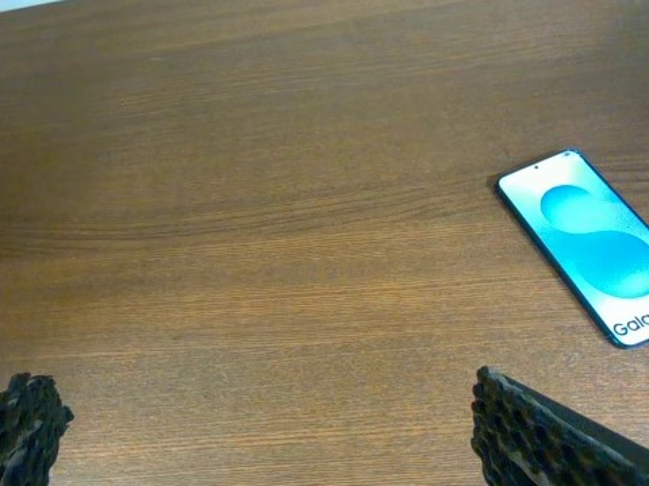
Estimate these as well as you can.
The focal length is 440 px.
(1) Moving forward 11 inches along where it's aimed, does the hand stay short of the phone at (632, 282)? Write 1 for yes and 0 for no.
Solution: 0
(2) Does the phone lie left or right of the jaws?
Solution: Hmm, right.
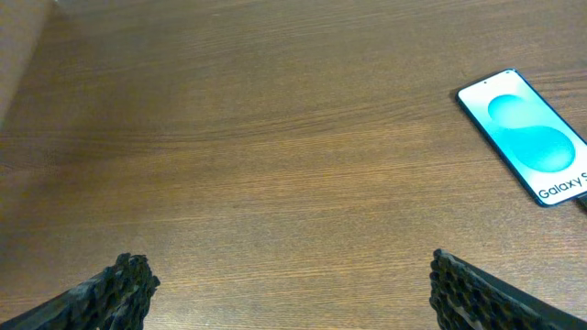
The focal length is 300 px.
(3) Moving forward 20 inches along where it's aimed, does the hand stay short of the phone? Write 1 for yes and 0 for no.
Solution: 0
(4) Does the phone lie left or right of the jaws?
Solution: Hmm, right.
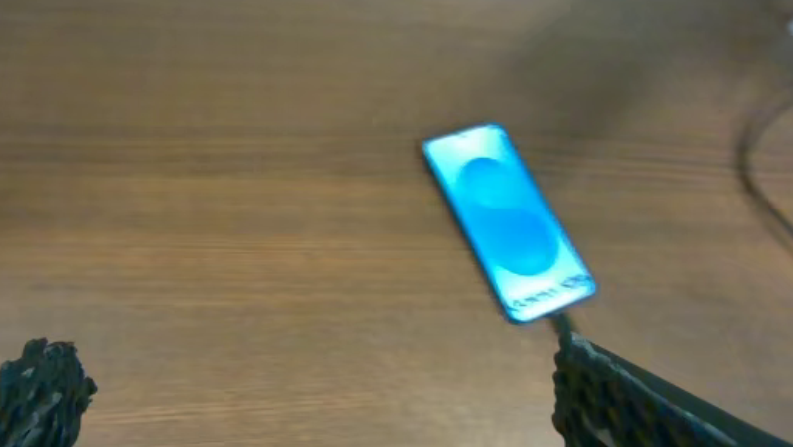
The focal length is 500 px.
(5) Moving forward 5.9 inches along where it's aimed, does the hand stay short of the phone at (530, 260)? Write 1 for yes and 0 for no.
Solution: 1
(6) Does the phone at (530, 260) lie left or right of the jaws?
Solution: Hmm, right.
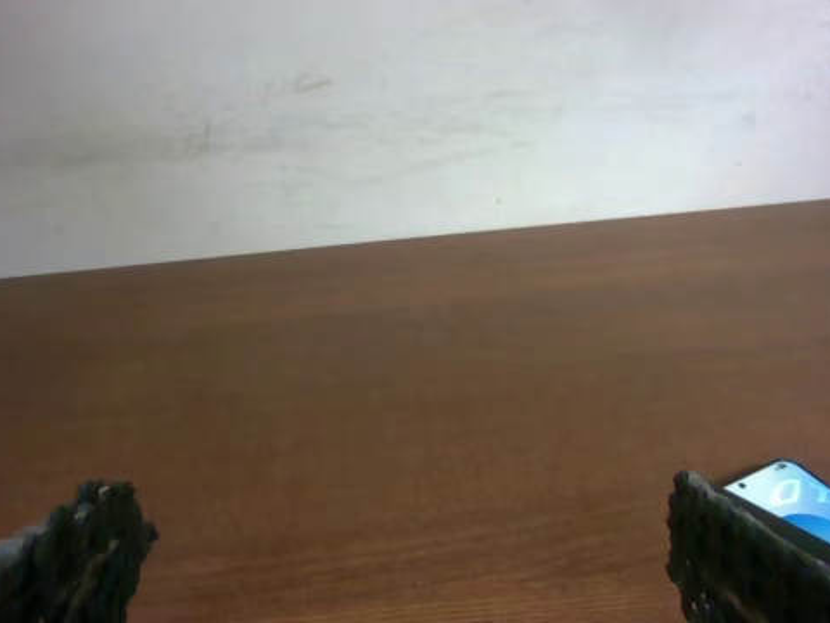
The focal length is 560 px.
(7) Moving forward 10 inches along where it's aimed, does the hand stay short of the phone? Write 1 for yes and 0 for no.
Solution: 0
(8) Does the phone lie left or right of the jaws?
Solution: Hmm, right.
